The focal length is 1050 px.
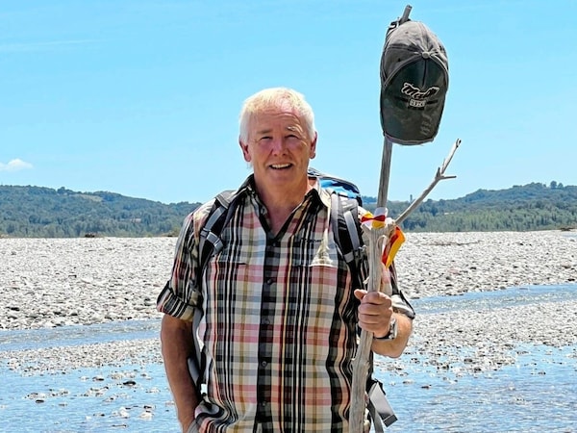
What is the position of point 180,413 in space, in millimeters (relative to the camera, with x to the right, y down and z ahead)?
(-366, 666, 3542)

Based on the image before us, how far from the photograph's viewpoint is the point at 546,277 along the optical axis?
1041 inches

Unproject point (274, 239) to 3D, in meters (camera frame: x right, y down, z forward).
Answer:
(-0.04, 0.07, 3.31)

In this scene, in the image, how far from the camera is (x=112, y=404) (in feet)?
33.5

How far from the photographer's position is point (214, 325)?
3335mm

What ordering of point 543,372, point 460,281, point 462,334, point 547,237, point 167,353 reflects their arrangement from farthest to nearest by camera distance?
point 547,237 > point 460,281 > point 462,334 > point 543,372 > point 167,353

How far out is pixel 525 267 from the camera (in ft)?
92.1

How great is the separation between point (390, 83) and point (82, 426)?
7038 millimetres

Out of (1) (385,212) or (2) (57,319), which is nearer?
(1) (385,212)

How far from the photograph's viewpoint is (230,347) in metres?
3.30

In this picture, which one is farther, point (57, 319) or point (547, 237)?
point (547, 237)

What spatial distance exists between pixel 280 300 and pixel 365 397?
1.36 feet

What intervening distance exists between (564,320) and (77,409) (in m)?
9.36

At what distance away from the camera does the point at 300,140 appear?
3313mm

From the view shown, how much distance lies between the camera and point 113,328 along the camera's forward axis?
55.0 ft

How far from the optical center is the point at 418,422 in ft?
30.6

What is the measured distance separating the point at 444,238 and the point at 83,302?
80.1 feet

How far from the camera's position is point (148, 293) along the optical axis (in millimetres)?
20724

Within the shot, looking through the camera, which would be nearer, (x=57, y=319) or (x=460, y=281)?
(x=57, y=319)

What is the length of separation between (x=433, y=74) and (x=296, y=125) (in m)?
0.57

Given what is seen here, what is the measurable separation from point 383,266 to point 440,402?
734cm

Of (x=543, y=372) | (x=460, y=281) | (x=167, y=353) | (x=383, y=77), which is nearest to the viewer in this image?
(x=383, y=77)

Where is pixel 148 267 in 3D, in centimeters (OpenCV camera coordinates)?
(-338, 122, 2527)
